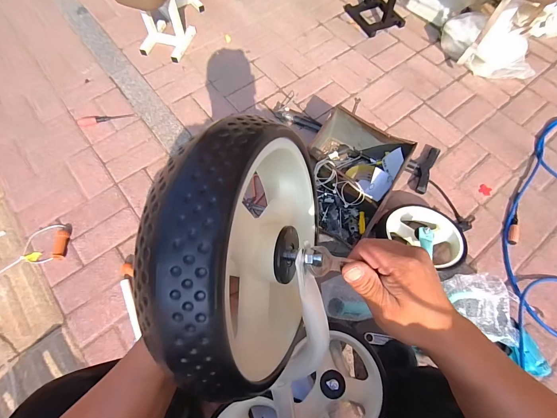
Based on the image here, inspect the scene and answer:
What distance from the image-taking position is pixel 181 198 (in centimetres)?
16.8

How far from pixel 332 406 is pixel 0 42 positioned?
5.708ft

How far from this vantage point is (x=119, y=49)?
3.912 feet

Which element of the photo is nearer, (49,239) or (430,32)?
(49,239)

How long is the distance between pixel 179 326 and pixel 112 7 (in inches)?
64.74

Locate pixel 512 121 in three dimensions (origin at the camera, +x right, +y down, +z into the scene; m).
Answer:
(0.875, -0.328, 1.095)

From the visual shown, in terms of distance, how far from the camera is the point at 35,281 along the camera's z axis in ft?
2.695

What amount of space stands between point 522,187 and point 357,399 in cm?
89.2

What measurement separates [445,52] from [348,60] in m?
0.414

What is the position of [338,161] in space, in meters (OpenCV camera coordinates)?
(0.206, -0.162, 1.006)

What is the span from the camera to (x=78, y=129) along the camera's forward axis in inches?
40.32

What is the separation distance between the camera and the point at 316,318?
0.934ft

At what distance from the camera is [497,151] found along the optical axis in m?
1.048

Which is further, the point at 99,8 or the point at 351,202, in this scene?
the point at 99,8

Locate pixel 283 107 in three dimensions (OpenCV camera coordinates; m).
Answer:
(0.020, -0.368, 1.064)

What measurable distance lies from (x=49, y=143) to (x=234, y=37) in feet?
2.666

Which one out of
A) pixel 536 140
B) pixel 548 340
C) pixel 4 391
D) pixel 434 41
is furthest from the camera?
pixel 434 41

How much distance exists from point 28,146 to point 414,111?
137.7cm

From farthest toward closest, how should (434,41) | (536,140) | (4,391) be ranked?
(434,41)
(536,140)
(4,391)

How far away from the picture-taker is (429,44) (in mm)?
1245

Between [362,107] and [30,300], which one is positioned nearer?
[30,300]

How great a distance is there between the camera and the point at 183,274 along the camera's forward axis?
161mm

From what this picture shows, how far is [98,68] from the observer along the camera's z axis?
1.150 m
